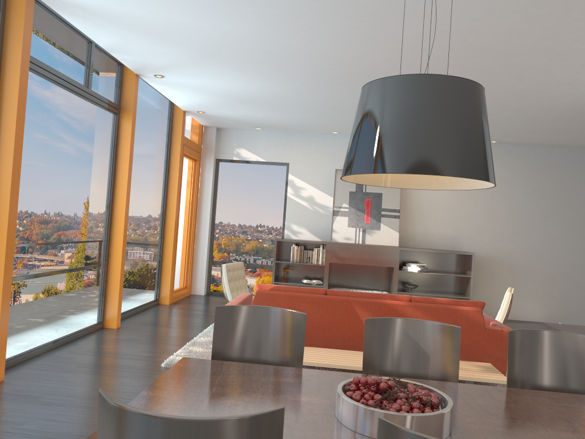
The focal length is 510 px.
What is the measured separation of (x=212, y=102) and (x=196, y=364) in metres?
5.67

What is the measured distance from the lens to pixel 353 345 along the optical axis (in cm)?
458

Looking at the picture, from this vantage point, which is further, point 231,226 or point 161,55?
point 231,226

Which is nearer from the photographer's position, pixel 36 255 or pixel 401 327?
pixel 401 327

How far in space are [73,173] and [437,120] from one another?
4602mm

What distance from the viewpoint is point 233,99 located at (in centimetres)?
722

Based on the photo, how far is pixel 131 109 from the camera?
6253 mm

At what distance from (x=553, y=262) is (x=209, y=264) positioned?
6.25m

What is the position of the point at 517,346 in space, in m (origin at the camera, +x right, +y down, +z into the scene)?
(1.12, 0.66, 2.53)

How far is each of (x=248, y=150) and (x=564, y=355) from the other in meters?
7.59

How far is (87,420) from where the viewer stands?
3424 millimetres

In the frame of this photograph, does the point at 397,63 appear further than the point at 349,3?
Yes

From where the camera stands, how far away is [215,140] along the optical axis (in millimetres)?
9491

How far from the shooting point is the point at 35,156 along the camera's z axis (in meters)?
4.64

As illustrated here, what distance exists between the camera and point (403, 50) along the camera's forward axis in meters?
4.82

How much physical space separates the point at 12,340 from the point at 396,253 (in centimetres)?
593

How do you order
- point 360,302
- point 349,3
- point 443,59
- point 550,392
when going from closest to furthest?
point 550,392
point 349,3
point 360,302
point 443,59

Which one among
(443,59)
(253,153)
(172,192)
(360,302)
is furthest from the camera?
(253,153)

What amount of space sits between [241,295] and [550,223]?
638 cm

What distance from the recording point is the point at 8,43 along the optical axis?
405 centimetres

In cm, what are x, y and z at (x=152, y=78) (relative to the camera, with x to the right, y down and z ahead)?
(-177, -173, 641)

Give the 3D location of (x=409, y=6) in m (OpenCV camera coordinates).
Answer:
(0.90, -1.60, 3.89)

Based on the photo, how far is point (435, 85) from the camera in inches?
66.3
